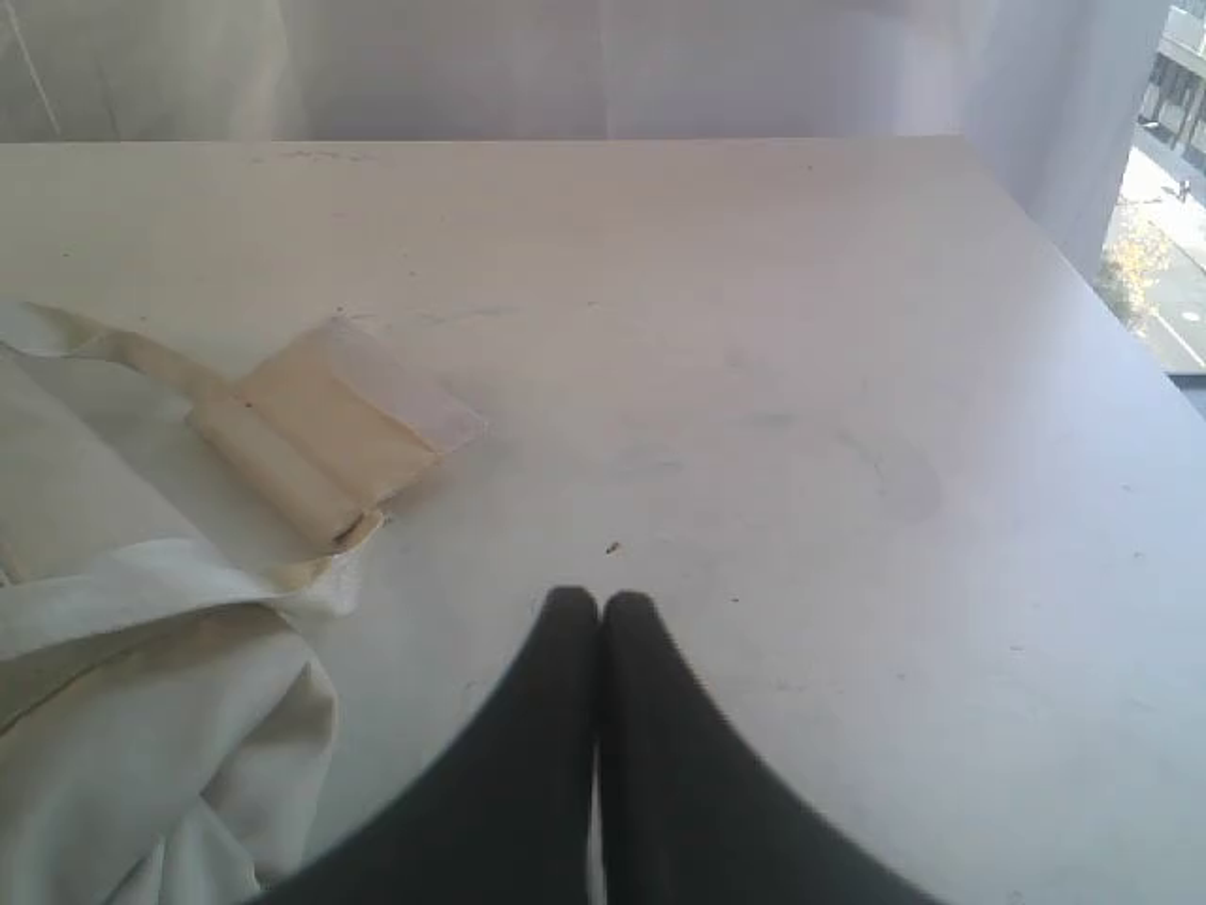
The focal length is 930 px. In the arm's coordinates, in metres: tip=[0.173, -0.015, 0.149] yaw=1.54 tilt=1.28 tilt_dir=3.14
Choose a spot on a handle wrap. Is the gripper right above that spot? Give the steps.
Handle wrap: pixel (328, 432)
Spot straight below the gripper: below the picture
Offset right in the picture ≈ -0.117 m
Offset up in the picture ≈ 0.219 m
Picture right, in the arm's axes = (cos(yaw), sin(yaw)) = (cos(1.54), sin(1.54)) = (0.031, 1.000)
Picture up, in the arm's axes = (-sin(yaw), cos(yaw)) = (-1.000, 0.031)
Move = offset right × picture right + offset up × picture up = -0.117 × (0.031, 1.000) + 0.219 × (-1.000, 0.031) = (-0.223, -0.110) m
Goal = tip + move = (0.173, -0.015) + (-0.223, -0.110) = (-0.050, -0.125) m
Distance to move = √((-0.223)² + (-0.110)²) = 0.249 m
Lined up (within 0.02 m)? 0.249 ≥ 0.02, so no
